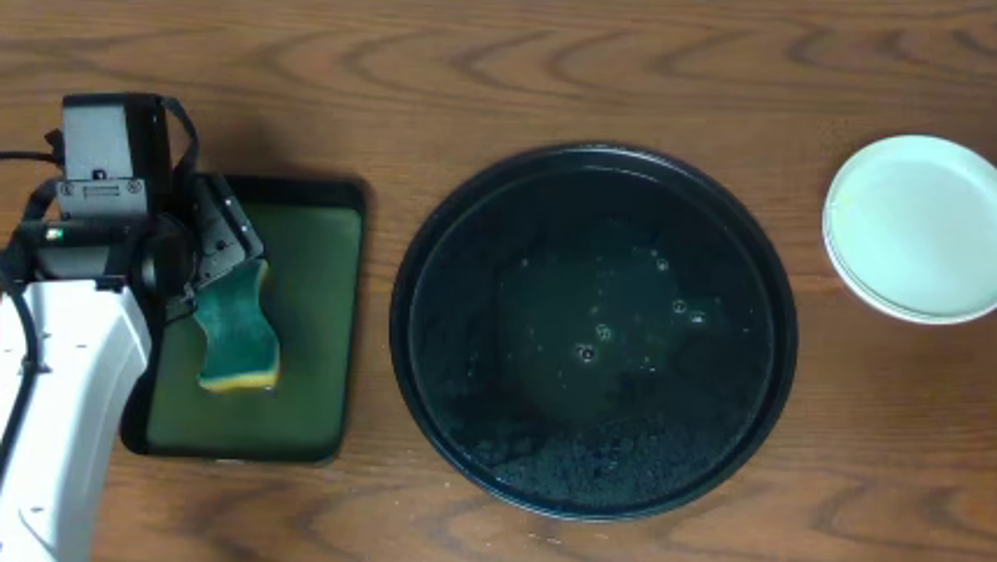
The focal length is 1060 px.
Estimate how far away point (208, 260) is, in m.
0.738
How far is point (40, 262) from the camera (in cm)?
54.8
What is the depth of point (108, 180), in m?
0.604
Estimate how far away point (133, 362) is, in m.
0.552
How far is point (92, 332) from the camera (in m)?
0.518
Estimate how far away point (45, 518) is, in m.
0.447
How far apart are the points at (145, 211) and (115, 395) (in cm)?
12.6
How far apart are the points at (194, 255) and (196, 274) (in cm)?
3.3
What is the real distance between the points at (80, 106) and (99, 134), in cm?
1.8
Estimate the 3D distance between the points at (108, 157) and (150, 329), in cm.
10.7
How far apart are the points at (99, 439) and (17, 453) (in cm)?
4.8
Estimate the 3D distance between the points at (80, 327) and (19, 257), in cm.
6.7
